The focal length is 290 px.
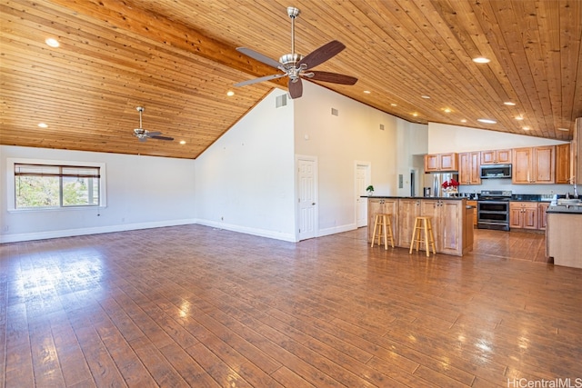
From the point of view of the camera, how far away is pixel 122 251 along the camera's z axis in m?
6.25

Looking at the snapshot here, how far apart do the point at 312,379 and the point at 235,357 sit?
652 millimetres

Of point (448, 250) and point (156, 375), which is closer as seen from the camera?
point (156, 375)

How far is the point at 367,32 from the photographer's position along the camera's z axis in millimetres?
3160

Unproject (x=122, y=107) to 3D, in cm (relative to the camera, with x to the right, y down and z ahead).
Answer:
(-379, -194, 654)

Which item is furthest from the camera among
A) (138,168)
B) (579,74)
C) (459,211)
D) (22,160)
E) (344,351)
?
(138,168)

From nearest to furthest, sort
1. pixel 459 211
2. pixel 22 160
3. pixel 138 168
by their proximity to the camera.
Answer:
pixel 459 211 → pixel 22 160 → pixel 138 168

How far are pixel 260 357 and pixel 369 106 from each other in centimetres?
840

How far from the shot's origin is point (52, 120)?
6.59 meters

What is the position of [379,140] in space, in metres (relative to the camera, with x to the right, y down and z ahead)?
(2.93, -1.77, 9.62)

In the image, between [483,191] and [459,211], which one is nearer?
[459,211]

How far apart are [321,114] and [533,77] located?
15.2 feet

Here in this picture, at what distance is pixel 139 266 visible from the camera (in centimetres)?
499

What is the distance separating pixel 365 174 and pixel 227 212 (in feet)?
14.6

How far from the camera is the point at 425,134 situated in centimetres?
1105

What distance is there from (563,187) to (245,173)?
8.38 m

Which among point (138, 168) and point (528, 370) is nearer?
point (528, 370)

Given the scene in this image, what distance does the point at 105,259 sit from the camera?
555cm

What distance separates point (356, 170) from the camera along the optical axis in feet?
28.4

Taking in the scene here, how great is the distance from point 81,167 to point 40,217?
5.46 ft

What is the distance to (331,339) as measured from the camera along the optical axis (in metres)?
2.51

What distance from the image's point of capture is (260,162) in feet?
25.3

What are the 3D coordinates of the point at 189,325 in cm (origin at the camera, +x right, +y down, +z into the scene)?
(-98, 128, 281)
